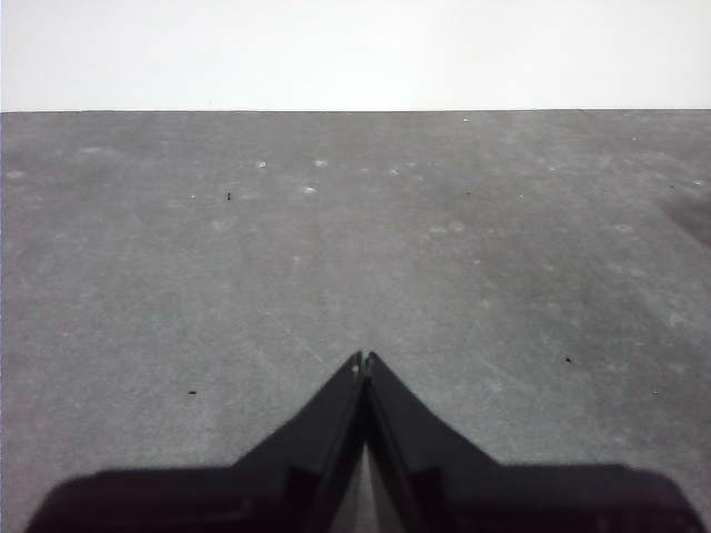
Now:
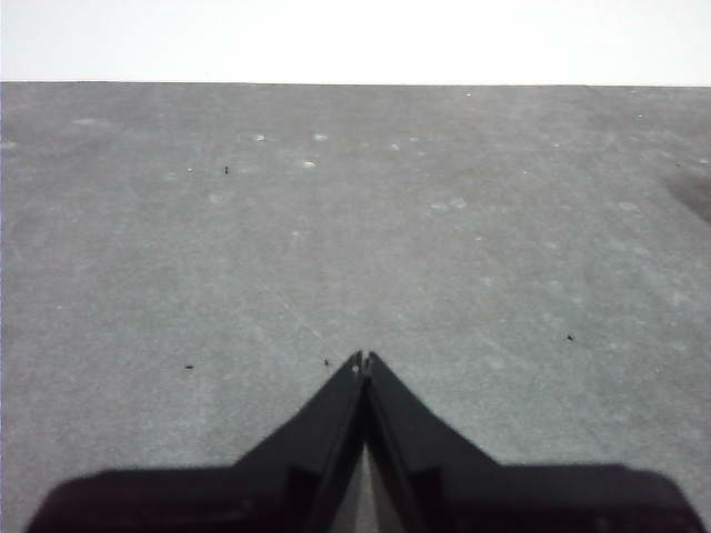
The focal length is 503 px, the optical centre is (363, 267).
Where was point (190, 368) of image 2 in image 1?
[193, 393]
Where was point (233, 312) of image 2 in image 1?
[236, 337]
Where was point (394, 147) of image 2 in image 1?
[393, 172]
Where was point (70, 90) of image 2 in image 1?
[76, 120]
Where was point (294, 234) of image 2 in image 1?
[296, 259]
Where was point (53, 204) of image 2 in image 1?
[59, 232]
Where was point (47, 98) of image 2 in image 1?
[53, 127]
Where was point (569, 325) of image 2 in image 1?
[567, 347]
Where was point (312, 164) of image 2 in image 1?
[313, 190]
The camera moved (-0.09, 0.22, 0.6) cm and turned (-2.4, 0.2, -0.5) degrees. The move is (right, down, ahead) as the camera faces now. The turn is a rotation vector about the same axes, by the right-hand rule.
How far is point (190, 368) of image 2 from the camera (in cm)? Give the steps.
In image 1: (193, 393)
Lens distortion: small
Corrected for the turn = (193, 393) rotated by (2.4, -0.2, 0.5) degrees = (192, 369)
Parallax in x = 192 − 190 = 2 px, too small to triangulate
Estimated depth ≈ 27.0 cm
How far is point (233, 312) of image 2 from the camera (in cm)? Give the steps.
In image 1: (236, 337)
Lens distortion: small
Corrected for the turn = (236, 337) rotated by (2.4, -0.2, 0.5) degrees = (234, 315)
Parallax in y = 315 − 312 = 3 px, too small to triangulate
Estimated depth ≈ 30.7 cm
